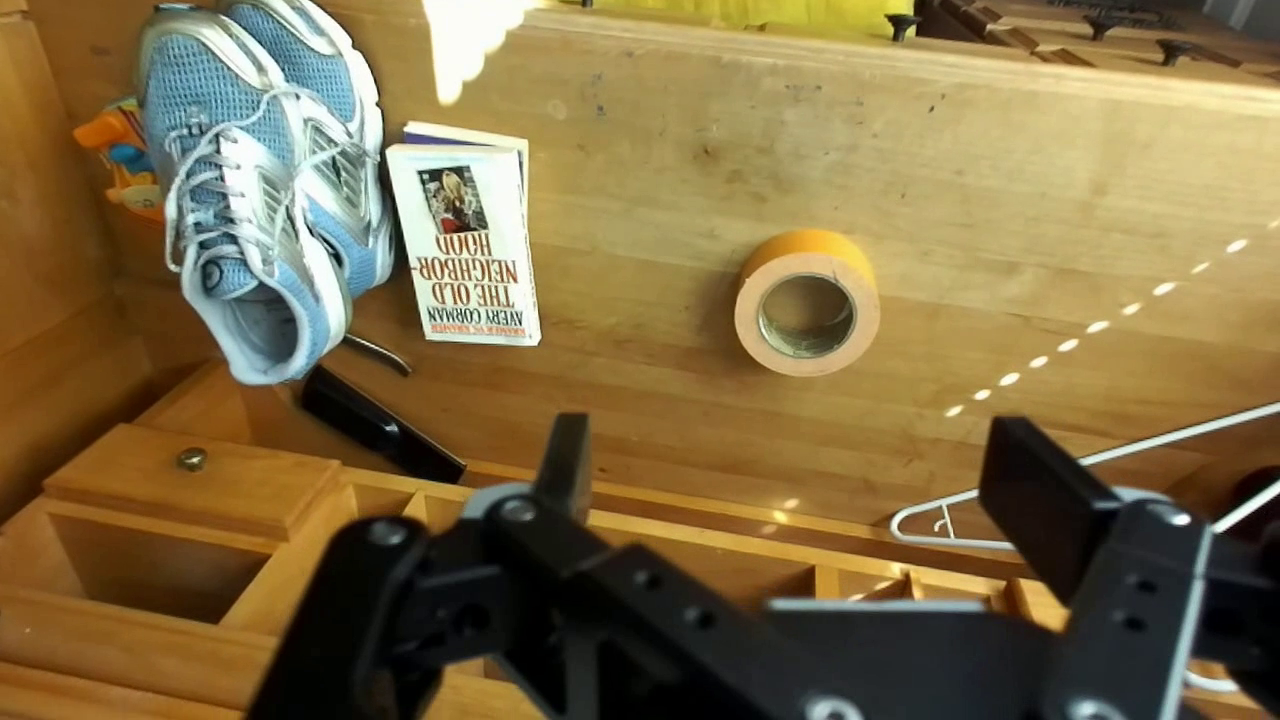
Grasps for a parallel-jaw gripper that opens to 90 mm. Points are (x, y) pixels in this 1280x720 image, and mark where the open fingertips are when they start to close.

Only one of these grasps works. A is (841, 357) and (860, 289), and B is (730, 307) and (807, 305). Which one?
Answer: B

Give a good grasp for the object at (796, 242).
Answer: [[725, 305], [813, 299]]

